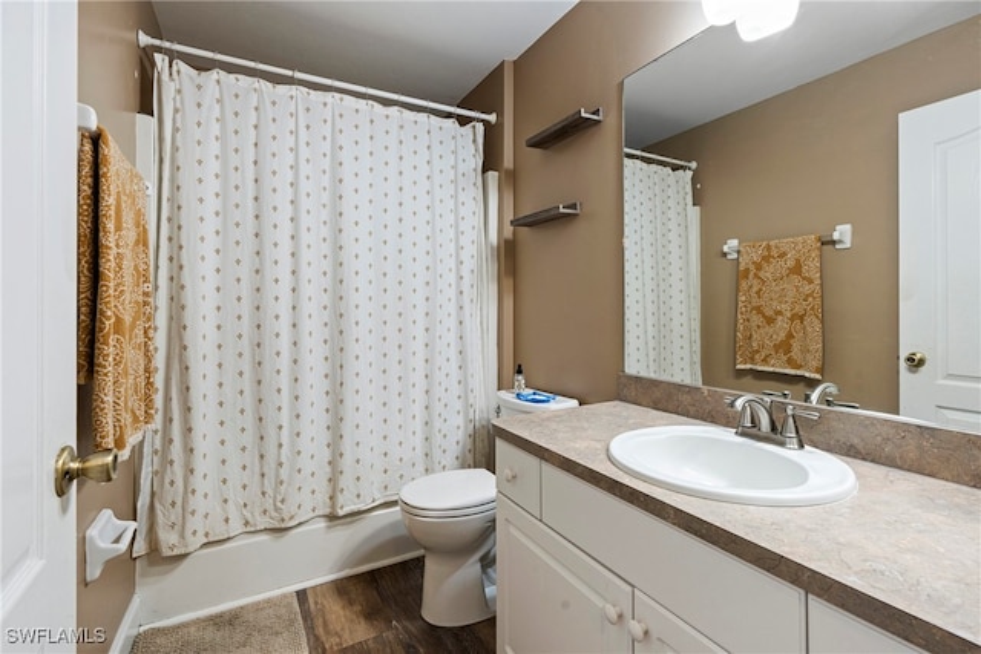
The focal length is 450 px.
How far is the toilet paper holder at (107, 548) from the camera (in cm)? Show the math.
Endpoints: (118, 518), (85, 582)
Actual size ~ 19.5 cm
Size in the image = sqrt((118 - 85)**2 + (582 - 518)**2) = 72 px
Distance = focal length * actual size / size in the image = 450 * 19.5 / 72 = 121.9 cm
